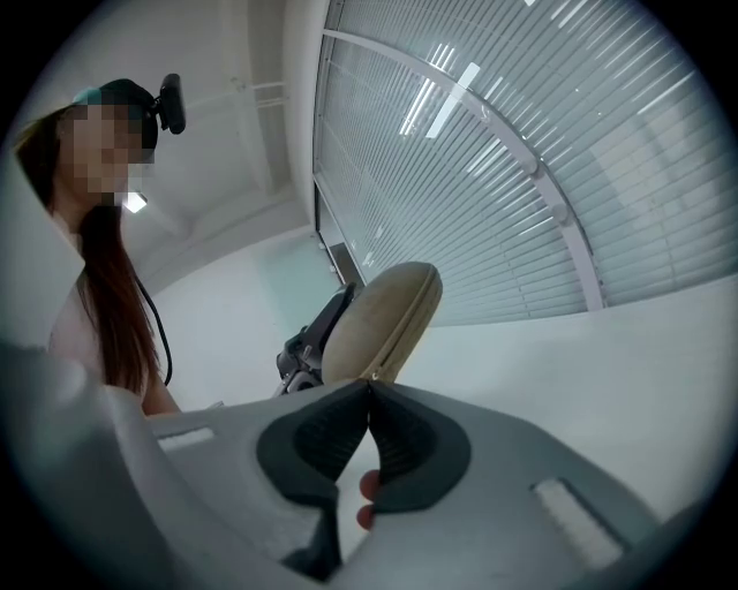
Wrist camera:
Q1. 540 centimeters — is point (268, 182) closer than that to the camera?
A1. Yep

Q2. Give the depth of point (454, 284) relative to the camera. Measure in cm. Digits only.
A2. 54.0

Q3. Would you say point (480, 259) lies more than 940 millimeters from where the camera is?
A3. Nope

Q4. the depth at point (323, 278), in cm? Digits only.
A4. 221.6

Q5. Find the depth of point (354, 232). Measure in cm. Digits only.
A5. 114.4

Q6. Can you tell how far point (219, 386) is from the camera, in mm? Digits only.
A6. 1669

